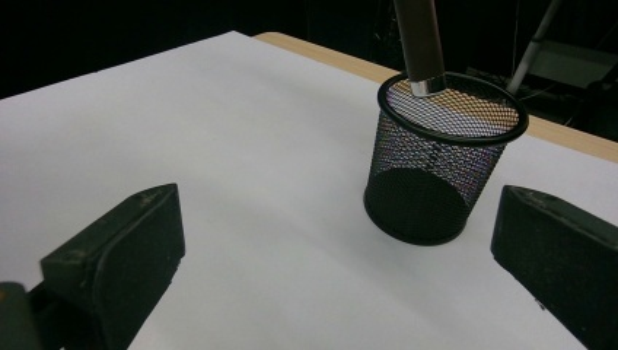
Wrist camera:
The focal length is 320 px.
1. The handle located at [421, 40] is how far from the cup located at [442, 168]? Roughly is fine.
73 millimetres.
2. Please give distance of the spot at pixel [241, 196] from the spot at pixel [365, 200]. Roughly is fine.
104 millimetres.
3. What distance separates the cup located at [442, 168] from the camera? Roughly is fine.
186 millimetres.
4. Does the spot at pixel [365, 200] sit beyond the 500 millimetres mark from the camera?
No.
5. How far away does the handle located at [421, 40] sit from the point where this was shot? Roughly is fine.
162 millimetres.
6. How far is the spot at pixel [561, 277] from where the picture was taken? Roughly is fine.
68 millimetres.
